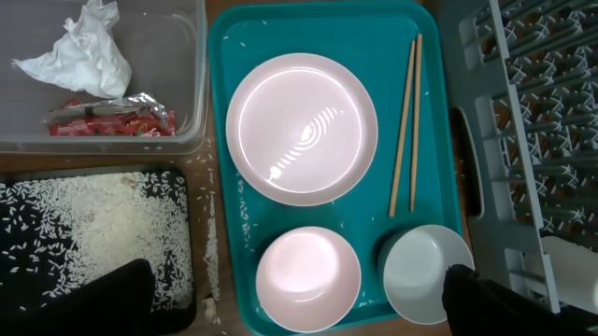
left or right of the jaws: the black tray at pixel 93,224 left
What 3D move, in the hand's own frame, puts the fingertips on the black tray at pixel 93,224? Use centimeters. left by 23.6, down by 13.7, forward by 21.1
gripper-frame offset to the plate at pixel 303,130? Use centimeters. right by 0.4, down by 5.2, forward by 29.5
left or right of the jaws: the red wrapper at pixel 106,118 left
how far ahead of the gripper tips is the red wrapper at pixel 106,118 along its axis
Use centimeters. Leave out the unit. 24.1
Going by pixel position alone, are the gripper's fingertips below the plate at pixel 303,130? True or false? true
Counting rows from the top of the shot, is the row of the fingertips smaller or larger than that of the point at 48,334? smaller
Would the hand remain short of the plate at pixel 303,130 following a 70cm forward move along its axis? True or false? false
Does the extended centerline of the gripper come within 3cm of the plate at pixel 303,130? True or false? false
